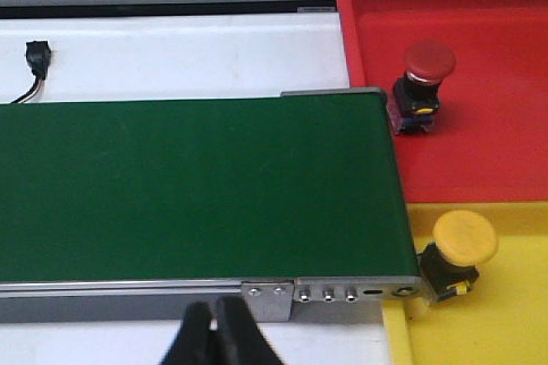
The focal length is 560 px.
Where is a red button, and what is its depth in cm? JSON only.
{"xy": [427, 60], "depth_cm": 42.2}
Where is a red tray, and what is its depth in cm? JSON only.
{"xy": [498, 126], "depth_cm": 48.1}
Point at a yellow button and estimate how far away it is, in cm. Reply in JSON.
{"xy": [463, 238], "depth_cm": 34.3}
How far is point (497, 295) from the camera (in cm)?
40.0
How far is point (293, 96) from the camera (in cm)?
41.9
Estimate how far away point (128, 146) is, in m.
0.402
